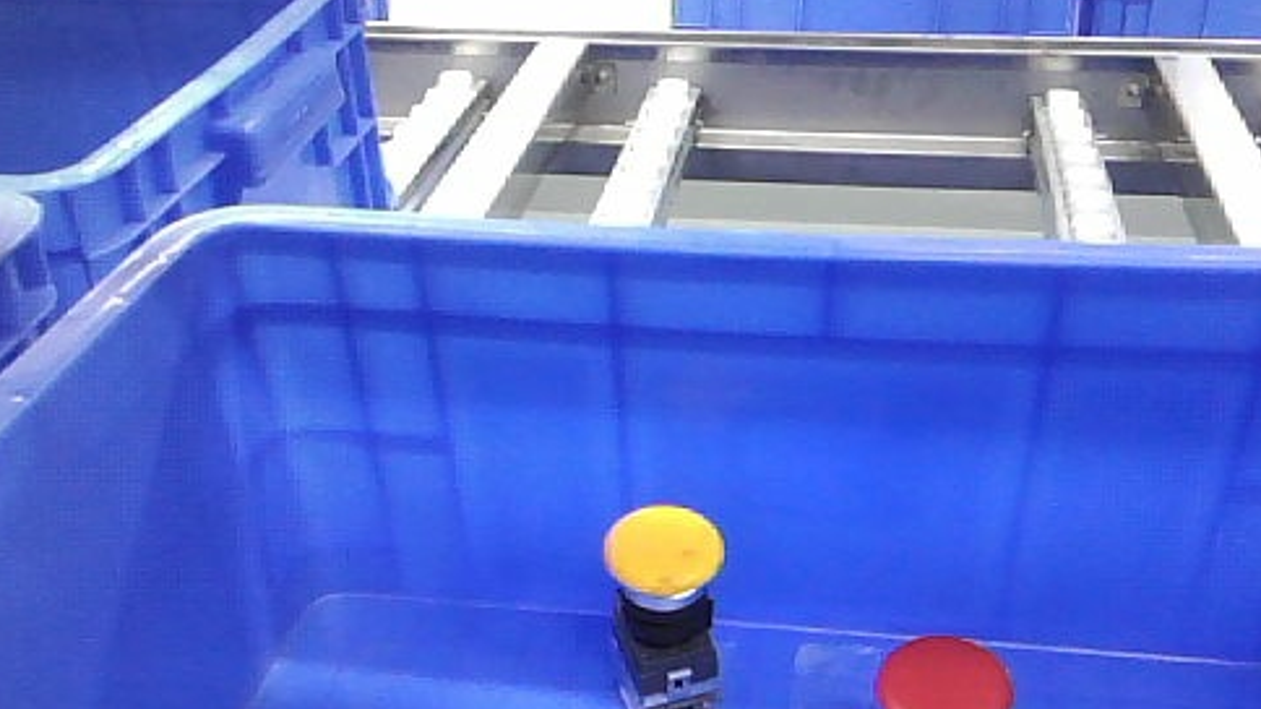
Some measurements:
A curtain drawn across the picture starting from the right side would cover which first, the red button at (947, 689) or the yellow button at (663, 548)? The red button.
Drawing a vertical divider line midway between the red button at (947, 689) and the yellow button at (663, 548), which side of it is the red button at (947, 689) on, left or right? Right.
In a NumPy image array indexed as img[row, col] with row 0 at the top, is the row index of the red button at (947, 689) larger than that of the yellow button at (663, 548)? Yes.
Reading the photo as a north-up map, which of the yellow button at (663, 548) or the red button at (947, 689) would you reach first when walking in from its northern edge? The yellow button.
